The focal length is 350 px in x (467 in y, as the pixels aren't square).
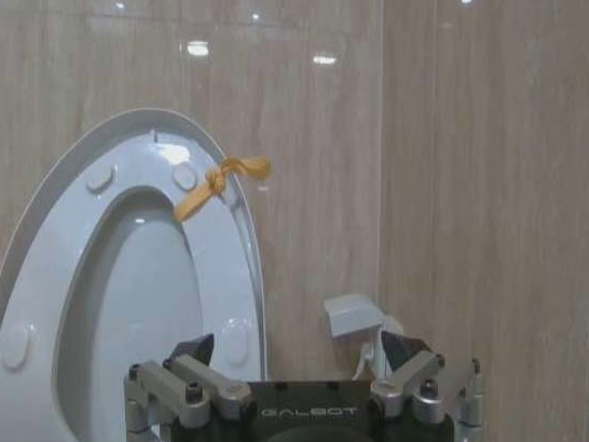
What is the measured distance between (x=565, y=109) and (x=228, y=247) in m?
0.415

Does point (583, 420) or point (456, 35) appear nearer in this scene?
point (583, 420)

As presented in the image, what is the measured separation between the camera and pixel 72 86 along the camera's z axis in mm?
770

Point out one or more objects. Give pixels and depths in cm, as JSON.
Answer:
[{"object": "lid", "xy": [137, 297], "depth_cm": 53.2}]

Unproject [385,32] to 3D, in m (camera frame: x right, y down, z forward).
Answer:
(0.217, -0.339, 0.847)

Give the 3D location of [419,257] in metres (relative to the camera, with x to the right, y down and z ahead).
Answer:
(0.231, 0.051, 0.651)

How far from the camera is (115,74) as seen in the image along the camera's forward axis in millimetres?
782

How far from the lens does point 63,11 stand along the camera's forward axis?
0.760 metres

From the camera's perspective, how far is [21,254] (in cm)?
48.8

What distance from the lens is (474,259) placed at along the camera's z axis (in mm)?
485

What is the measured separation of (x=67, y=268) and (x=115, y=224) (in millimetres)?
83

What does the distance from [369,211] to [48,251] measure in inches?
25.92

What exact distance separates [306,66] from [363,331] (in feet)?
1.603

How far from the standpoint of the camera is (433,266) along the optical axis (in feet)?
1.955

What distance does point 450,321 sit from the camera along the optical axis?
53.8 cm

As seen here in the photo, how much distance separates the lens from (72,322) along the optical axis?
0.489m

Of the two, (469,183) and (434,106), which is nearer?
(469,183)

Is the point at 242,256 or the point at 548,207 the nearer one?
the point at 548,207
